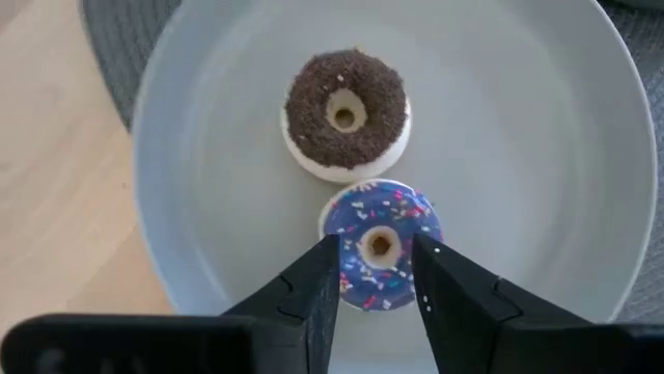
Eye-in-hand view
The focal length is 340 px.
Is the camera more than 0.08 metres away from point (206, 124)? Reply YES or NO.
YES
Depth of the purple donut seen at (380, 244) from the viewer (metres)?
Roughly 0.118 metres.
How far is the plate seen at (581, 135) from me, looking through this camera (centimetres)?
14.9 centimetres.
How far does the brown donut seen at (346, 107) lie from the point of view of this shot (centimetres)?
12.2 centimetres from the camera.
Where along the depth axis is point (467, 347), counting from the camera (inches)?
Roughly 2.6 inches from the viewpoint.
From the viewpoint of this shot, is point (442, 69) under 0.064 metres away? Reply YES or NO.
NO
